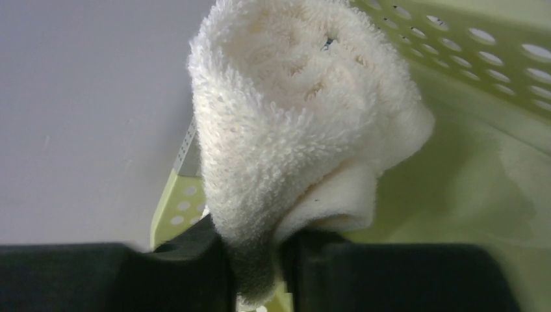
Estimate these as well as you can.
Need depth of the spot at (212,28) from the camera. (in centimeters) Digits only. 8.2
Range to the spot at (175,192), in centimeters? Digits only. 20.0
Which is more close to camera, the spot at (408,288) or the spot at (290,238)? spot at (408,288)
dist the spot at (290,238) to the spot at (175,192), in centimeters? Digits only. 13.9
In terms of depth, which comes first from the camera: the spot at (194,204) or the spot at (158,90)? spot at (158,90)
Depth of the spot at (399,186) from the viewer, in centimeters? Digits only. 15.9
